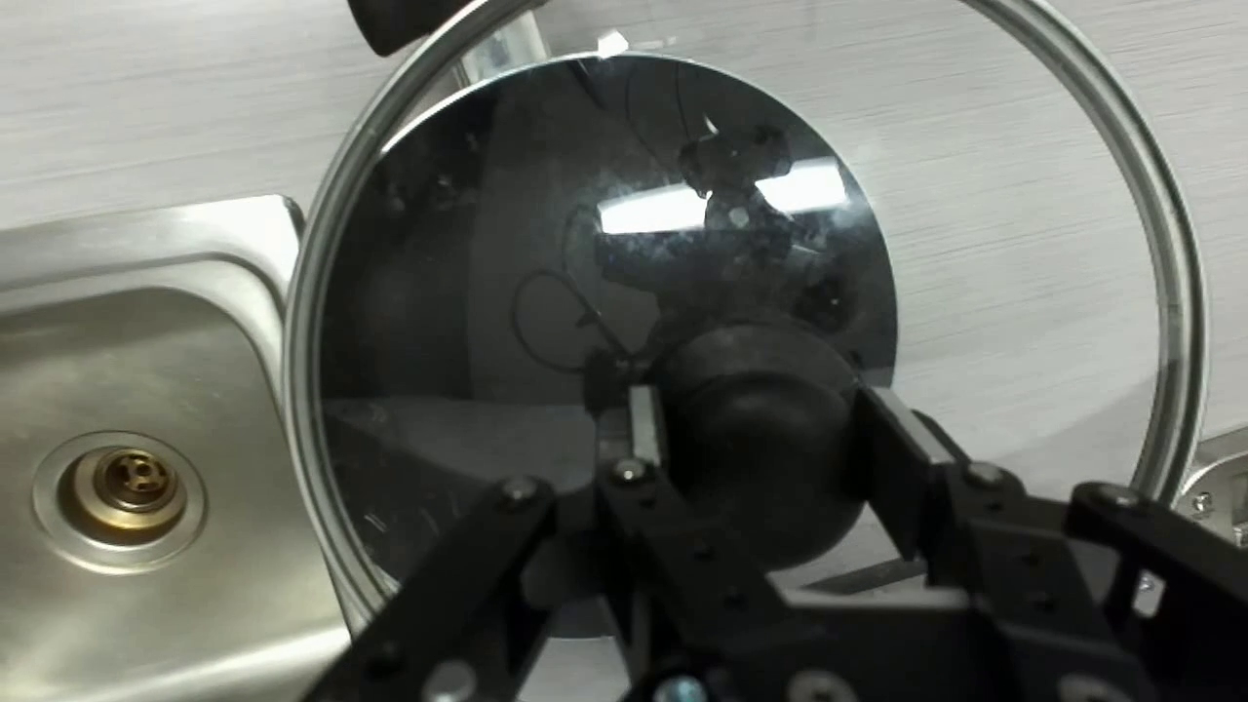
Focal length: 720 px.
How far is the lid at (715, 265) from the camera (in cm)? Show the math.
Actual size ≈ 24.8 cm
Endpoints: (291, 327), (1180, 199)
Size in the image = √((1180 - 291)² + (327 - 199)²) = 898 px
Depth = focal length × actual size / size in the image = 720 × 24.8 / 898 = 19.9 cm
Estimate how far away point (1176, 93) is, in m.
0.431
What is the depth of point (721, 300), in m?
0.201
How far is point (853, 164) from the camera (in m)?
0.396
